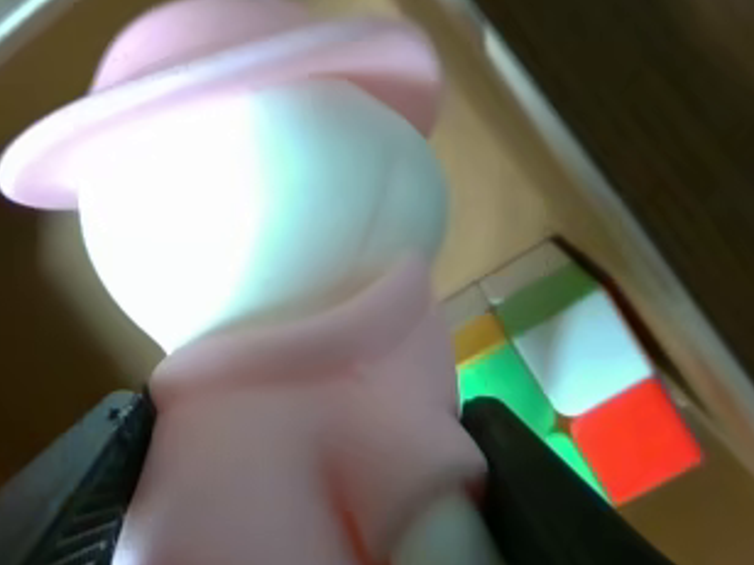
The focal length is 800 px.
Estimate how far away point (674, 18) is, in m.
0.227
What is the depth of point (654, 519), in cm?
20.5
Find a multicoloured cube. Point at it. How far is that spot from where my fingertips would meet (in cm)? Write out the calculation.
Where the fingertips would meet: at (299, 456), depth ~ 9.5 cm
Multicoloured cube: at (549, 353), depth ~ 18.8 cm
Forward = object depth - fingertip depth = 18.8 - 9.5 = 9.3 cm
Right of the fingertips ~ 5.9 cm
Down from the fingertips ~ 1.0 cm
Distance = sqrt(forward**2 + right**2 + down**2) = sqrt(9.3**2 + 5.9**2 + 1.0**2) = 11.1 cm
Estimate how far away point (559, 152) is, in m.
0.144
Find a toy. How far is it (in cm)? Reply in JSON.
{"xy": [241, 160], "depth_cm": 10.3}
